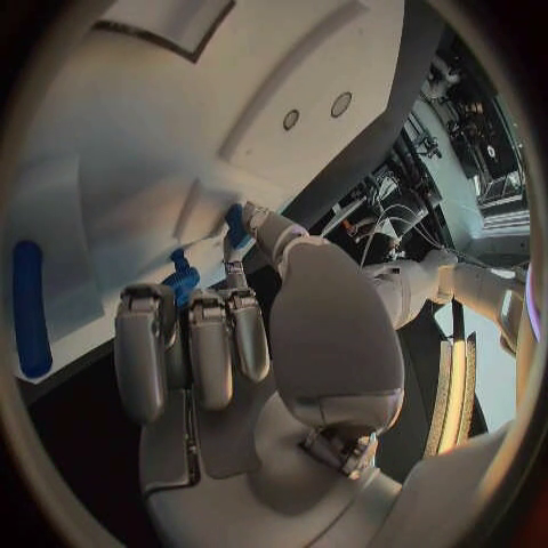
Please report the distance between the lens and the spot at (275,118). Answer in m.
0.073m

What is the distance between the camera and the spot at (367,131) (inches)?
6.3in

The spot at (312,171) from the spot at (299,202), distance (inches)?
3.2in

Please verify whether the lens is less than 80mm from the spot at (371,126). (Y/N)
N

